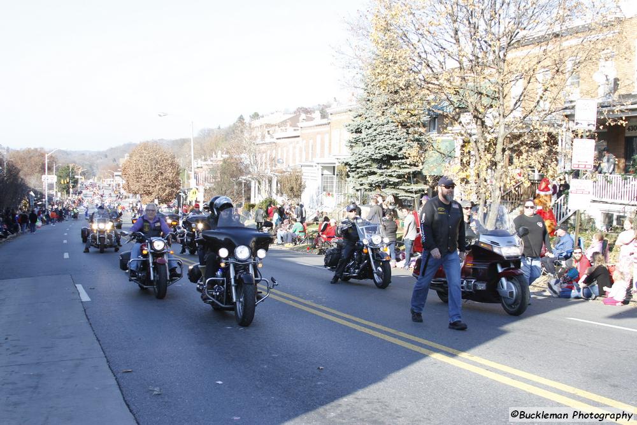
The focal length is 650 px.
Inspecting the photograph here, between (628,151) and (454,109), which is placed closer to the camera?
(454,109)

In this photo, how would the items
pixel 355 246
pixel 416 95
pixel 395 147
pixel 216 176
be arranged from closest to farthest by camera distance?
pixel 355 246 < pixel 416 95 < pixel 395 147 < pixel 216 176

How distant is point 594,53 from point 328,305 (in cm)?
1216

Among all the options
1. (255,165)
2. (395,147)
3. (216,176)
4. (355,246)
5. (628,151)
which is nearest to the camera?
(355,246)

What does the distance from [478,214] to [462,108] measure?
4.27 metres

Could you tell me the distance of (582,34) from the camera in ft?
61.1

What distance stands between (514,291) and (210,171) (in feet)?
231

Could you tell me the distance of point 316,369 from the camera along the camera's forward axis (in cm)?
676

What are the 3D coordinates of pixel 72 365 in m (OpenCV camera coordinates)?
(-2.73, 1.69, 7.18)

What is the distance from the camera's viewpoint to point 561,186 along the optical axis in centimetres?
2389

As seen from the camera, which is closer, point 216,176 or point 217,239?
point 217,239

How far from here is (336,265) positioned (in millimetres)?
14664

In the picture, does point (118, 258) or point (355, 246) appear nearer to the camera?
point (355, 246)

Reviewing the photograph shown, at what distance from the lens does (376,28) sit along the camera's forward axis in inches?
737

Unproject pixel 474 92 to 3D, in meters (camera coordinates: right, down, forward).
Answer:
(4.60, -3.54, 19.14)

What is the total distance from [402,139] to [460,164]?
11588mm

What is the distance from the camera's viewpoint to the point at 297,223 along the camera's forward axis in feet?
95.4

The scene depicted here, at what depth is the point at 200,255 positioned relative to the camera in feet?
35.2

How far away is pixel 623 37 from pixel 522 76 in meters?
3.27

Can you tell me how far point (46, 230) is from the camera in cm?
5275

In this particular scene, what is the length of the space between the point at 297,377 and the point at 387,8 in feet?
47.1

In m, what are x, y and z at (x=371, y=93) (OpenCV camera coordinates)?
(2.42, -5.42, 29.48)

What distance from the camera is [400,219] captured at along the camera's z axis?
107 ft
